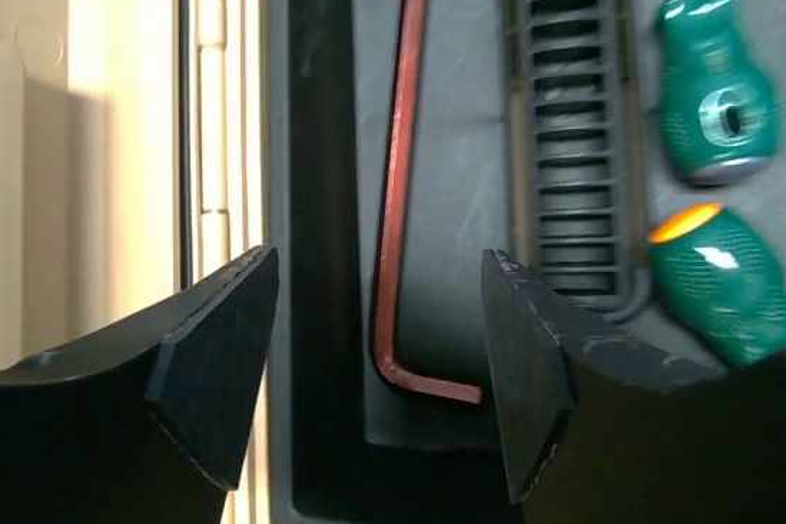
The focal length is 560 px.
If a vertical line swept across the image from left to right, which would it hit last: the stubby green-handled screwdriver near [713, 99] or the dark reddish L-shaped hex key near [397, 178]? the stubby green-handled screwdriver
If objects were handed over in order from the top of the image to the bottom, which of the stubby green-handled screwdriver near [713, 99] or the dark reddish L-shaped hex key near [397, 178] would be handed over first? the stubby green-handled screwdriver
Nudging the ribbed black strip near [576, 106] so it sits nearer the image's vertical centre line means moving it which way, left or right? left
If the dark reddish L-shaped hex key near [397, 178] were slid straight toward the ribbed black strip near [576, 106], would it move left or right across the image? right
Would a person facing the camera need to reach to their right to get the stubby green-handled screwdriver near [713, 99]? no
